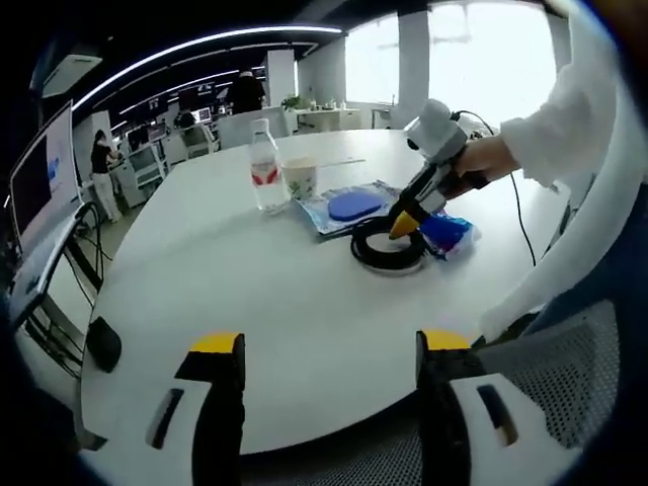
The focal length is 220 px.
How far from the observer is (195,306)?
0.740ft

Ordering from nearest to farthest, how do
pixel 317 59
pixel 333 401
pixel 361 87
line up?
pixel 333 401 → pixel 361 87 → pixel 317 59

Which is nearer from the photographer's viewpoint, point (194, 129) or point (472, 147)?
point (472, 147)

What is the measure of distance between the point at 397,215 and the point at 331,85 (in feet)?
17.541

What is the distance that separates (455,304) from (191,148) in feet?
10.345

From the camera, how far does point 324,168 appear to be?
58.9 cm

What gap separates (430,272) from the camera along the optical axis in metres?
0.265

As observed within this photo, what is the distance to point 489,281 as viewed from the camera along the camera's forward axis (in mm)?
242

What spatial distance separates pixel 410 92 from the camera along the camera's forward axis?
241.4 cm

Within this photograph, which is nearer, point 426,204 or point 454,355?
point 454,355

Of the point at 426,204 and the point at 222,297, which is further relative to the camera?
the point at 426,204

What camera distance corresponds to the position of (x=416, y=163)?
25.29 inches

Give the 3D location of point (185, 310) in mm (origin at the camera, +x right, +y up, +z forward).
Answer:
(-187, -90, 219)

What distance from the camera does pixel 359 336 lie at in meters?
0.200

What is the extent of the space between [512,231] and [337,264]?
1.293 ft

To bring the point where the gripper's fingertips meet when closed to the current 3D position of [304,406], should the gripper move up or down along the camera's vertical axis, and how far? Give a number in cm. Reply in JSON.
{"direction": "down", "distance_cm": 9.4}

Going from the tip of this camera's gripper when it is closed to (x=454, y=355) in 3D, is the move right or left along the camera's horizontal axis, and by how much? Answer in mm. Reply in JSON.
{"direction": "right", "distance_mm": 59}

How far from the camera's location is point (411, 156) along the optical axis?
2.340 ft

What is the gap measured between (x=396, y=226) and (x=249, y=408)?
11.12 inches

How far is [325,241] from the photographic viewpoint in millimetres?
325

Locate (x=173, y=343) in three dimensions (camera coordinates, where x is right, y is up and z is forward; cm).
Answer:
(-18.5, -12.1, 17.9)

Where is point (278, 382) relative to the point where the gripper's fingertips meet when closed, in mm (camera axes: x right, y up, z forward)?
(-45, -80, 37)

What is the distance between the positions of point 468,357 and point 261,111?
4.698ft

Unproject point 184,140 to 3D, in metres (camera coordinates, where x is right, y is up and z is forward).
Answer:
(-1.938, 1.336, 2.111)

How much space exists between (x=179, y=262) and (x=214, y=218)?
134 millimetres

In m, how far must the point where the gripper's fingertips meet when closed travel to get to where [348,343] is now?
0.090

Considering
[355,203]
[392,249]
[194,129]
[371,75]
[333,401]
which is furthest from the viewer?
[371,75]
